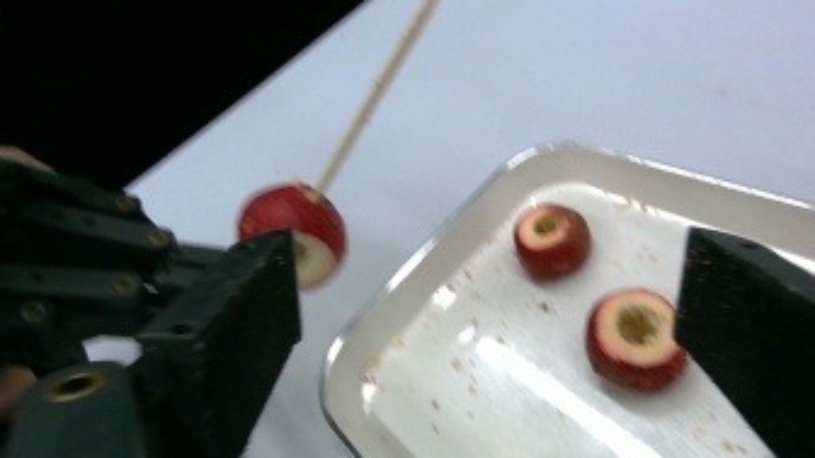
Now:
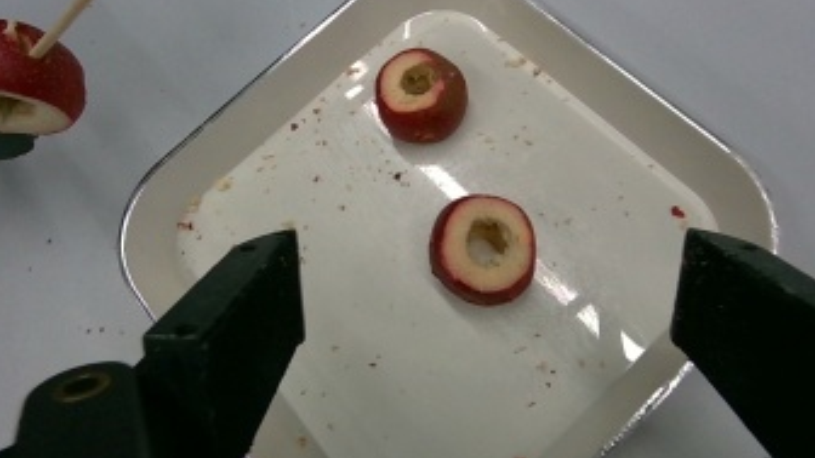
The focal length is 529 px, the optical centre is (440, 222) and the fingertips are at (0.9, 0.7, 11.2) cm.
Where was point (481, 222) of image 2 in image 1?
[627, 314]
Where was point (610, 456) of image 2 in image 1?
out of view
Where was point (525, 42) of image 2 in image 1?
[627, 188]
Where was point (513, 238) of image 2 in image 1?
[660, 320]
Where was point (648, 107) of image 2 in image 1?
[750, 202]
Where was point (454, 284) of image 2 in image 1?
[617, 367]
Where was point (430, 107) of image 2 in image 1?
[562, 241]
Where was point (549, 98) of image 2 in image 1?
[661, 223]
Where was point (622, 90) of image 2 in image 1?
[719, 198]
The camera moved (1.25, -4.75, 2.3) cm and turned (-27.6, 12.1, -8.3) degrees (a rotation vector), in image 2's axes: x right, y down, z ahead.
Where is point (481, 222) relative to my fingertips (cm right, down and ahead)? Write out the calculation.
Match in image 1: (627, 314)
Lens distortion: small
Corrected for the turn = (627, 314) rotated by (27.6, -12.1, 8.3) degrees = (514, 73)
Shift in y = 73 - 222 = -149 px
Pixels from centre = 73 - 222 = -149 px
Depth = (focal length · move down - pixels from centre · move ahead) / shift = (529 · (-4.75) - (-149) · 2.3) / (-149) = (-2512.75 - (-342.7)) / (-149) = -2170.05 / (-149) = 14.6 cm
Right of the camera = (x - centre x) · depth / focal length = (481 - 440) · 14.6 / 529 = 1.1 cm
Down from the camera = (y - centre y) · depth / focal length = (222 - 222) · 14.6 / 529 = 0.0 cm
Offset = (right, down, depth) - fingertips = (1.1, 0.0, 14.6) - (0.9, 0.7, 11.2) = (0.2, -0.7, 3.4) cm
Between the fingers? no
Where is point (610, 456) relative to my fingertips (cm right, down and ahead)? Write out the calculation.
Match in image 1: out of view, so can't triangulate
Depth by eye ≈ 14.1 cm
Right of the camera = (x - centre x) · depth / focal length = (610 - 440) · 14.1 / 529 = 4.5 cm
Down from the camera = (y - centre y) · depth / focal length = (456 - 222) · 14.1 / 529 = 6.2 cm
Offset = (right, down, depth) - fingertips = (4.5, 6.2, 14.1) - (0.9, 0.7, 11.2) = (3.6, 5.5, 2.9) cm
Between the fingers? no
